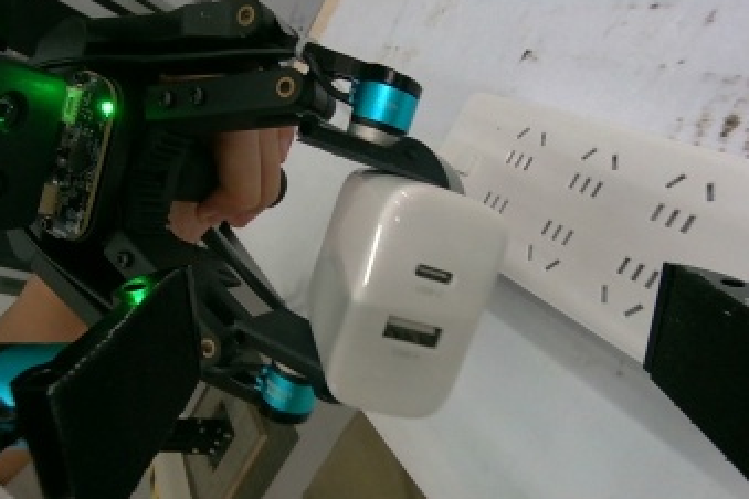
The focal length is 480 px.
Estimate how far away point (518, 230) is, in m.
0.24
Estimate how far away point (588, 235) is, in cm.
21.4
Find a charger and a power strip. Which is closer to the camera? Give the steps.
Charger: at (401, 290), depth ≈ 7.5 cm
Power strip: at (657, 221), depth ≈ 19.4 cm
Compare the depths: 7.5 < 19.4
Closer: charger
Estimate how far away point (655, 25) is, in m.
0.25
